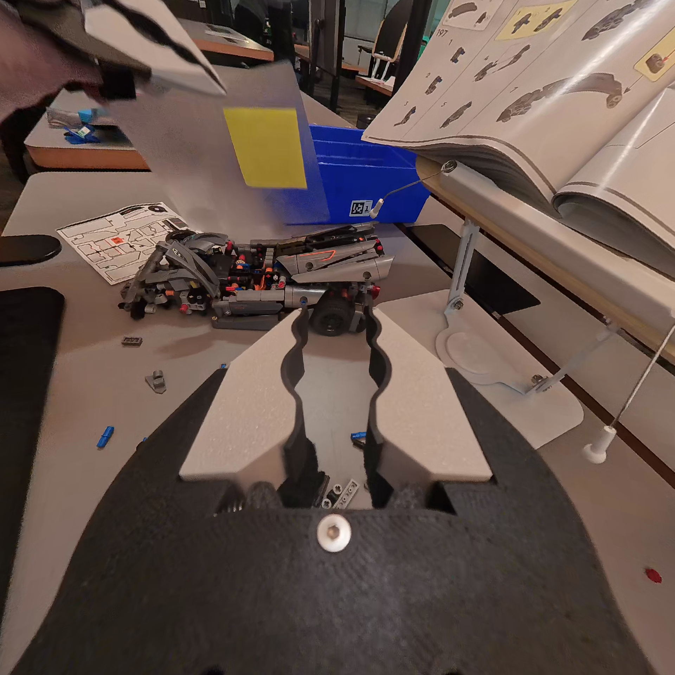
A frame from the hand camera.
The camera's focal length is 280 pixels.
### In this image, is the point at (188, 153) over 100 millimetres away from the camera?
yes

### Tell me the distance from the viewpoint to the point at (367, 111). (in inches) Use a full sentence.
From where the picture was taken, the point at (367, 111) is about 162.7 inches away.

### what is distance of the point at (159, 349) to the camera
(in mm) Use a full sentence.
The estimated depth of the point at (159, 349) from the camera is 287 millimetres.

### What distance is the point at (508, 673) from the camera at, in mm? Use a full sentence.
The camera is separated from the point at (508, 673) by 36 millimetres.

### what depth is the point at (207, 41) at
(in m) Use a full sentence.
The point at (207, 41) appears at a camera distance of 1.263 metres.

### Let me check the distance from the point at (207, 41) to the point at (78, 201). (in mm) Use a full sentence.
The point at (207, 41) and the point at (78, 201) are 1392 millimetres apart.

